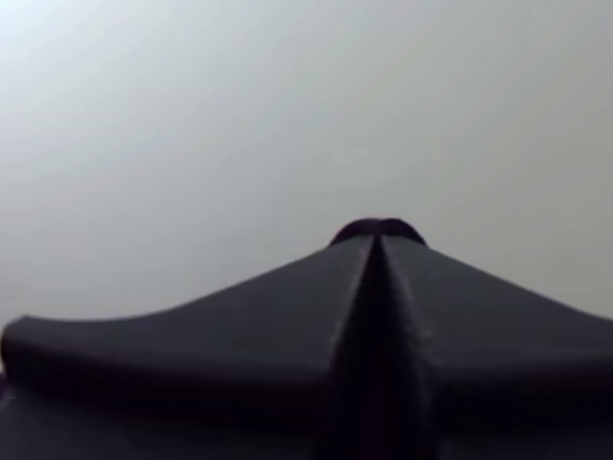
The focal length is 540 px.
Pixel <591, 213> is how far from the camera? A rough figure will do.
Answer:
~57 cm
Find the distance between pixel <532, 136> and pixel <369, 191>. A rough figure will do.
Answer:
~21 cm
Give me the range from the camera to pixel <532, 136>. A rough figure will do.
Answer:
~60 cm
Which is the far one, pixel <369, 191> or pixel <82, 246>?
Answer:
pixel <82, 246>
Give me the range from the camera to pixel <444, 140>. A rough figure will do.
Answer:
~64 cm
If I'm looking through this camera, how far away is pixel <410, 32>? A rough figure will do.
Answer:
~66 cm
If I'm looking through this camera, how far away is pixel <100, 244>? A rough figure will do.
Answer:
~85 cm
